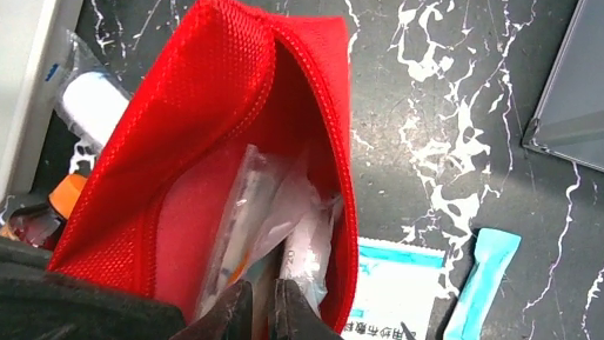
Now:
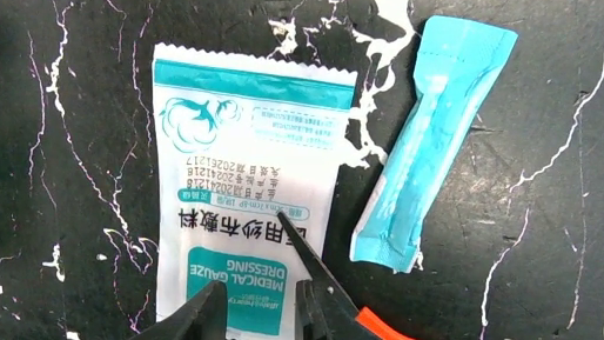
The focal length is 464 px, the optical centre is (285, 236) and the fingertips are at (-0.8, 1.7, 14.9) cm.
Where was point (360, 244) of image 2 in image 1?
out of view
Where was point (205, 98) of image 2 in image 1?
[367, 261]
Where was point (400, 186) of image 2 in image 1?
[468, 308]
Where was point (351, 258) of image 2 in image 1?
out of view
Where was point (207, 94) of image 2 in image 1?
[368, 259]
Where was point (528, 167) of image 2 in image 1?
[531, 298]
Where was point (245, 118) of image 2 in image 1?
[386, 271]
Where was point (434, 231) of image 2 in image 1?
[486, 333]
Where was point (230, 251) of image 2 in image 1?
out of view
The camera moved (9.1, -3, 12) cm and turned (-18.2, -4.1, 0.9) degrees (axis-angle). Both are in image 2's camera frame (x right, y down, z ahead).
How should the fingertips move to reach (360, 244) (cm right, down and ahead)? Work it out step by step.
Match in image 1: out of view, so can't triangulate
Estimated depth ≈ 15.0 cm
Right of the camera = (x − centre x) × depth ÷ focal length = (360 − 285) × 15.0 ÷ 464 = 2.4 cm
Down from the camera = (y − centre y) × depth ÷ focal length = (244 − 236) × 15.0 ÷ 464 = 0.3 cm
From the fingertips = (right, down, depth) − fingertips = (2.4, 0.3, 15.0) − (-0.8, 1.7, 14.9) = (3.2, -1.4, 0.1) cm
Between the fingers? maybe
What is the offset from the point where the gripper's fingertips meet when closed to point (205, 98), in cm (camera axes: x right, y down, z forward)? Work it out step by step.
Match in image 1: (367, 261)
Lens distortion: small
Without the rotation = (367, 261) rotated by (18.2, 4.1, -0.9) degrees = (405, 108)
Shift in x = 405 − 205 = 200 px
Pixels from centre = 405 − 285 = 120 px
Depth = (focal length × move right − pixels from centre × move ahead) ÷ shift = (464 × 9.1 − 120 × 12) ÷ 200 = (4222.4 − 1440) ÷ 200 = 2782.4 ÷ 200 = 13.9 cm
Right of the camera = (x − centre x) × depth ÷ focal length = (205 − 285) × 13.9 ÷ 464 = -2.4 cm
Down from the camera = (y − centre y) × depth ÷ focal length = (98 − 236) × 13.9 ÷ 464 = -4.1 cm
From the fingertips = (right, down, depth) − fingertips = (-2.4, -4.1, 13.9) − (-0.8, 1.7, 14.9) = (-1.6, -5.8, -1.0) cm
Between the fingers? no
